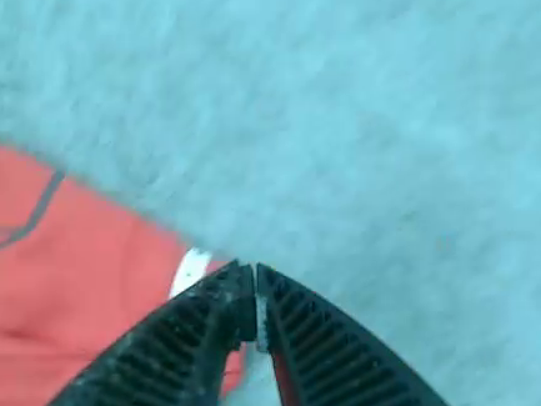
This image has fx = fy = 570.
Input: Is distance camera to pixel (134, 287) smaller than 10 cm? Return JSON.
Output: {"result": false}
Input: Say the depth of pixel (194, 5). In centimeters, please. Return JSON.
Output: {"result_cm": 28.8}
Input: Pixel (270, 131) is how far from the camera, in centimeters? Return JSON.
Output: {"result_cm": 29.2}
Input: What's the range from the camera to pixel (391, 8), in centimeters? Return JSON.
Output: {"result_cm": 33.3}
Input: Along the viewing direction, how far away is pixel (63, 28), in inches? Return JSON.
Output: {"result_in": 10.3}
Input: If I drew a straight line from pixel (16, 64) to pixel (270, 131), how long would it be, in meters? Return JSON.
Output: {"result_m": 0.120}
